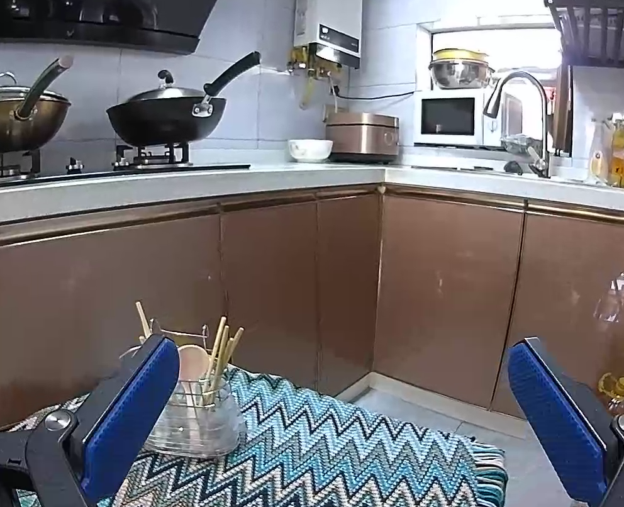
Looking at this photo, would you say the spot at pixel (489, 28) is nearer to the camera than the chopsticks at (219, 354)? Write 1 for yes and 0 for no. 0
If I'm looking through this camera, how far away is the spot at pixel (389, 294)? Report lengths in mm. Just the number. 1232
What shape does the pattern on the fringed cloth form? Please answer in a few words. Zigzag chevrons
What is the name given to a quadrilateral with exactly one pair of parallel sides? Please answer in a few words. A trapezoid (or trapezium)
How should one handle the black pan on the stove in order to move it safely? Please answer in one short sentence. Grip it firmly by its long handle and keep it level so that the lid does not slide off.
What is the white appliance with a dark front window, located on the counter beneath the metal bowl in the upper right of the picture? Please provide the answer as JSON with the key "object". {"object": "microwave oven"}
